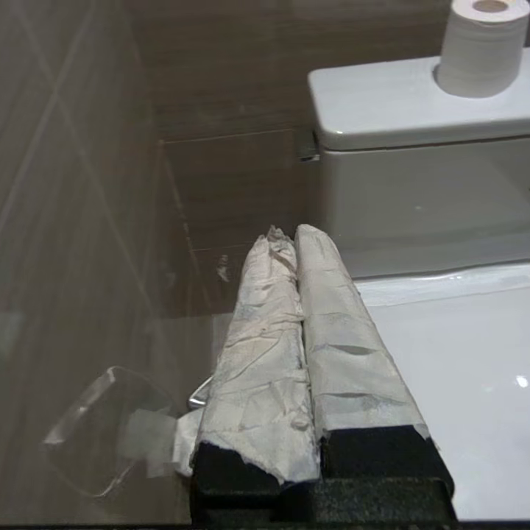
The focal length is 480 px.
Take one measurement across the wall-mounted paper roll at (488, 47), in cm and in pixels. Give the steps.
Actual size: about 10.2 cm
Endpoints: (444, 38), (522, 54)
Apparent size = sqrt((522 - 444)^2 + (54 - 38)^2) = 80 px
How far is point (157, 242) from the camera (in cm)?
78.7
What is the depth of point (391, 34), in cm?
74.5
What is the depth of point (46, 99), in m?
0.403
